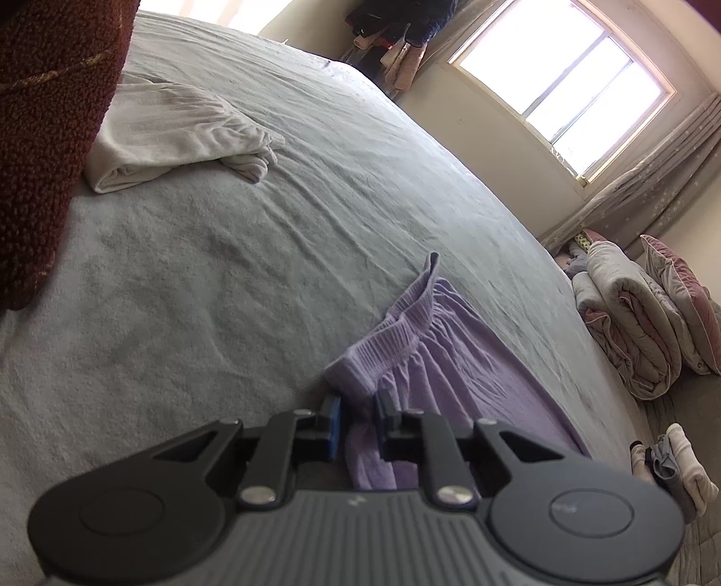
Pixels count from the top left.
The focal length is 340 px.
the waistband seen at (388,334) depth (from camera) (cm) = 20.7
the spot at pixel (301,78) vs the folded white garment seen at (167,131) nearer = folded white garment seen at (167,131)
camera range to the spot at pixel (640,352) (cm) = 85.7
